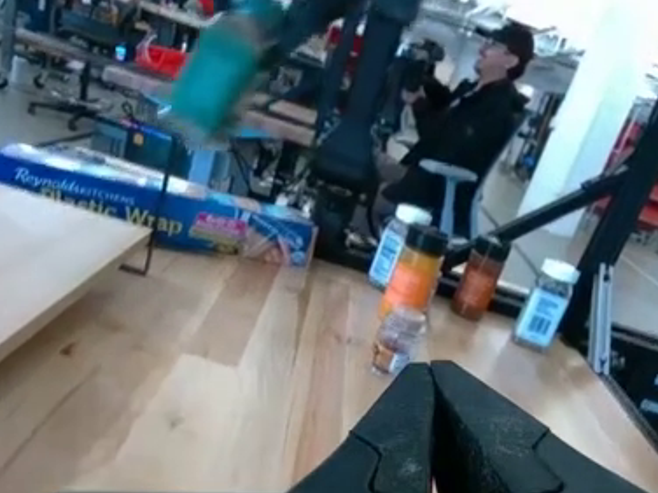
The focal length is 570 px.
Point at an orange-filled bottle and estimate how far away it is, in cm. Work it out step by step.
Pixel: (412, 284)
Endpoints: (395, 268), (436, 284)
Apparent size = √((436 - 395)² + (284 - 268)²) = 44 px
Actual size ≈ 4.7 cm
Depth = focal length × actual size / apparent size = 570 × 4.7 / 44 = 60.9 cm
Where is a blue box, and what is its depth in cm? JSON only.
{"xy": [210, 222], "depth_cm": 64.6}
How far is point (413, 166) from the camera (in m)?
2.213
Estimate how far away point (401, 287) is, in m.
0.615
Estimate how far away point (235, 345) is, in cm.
48.1
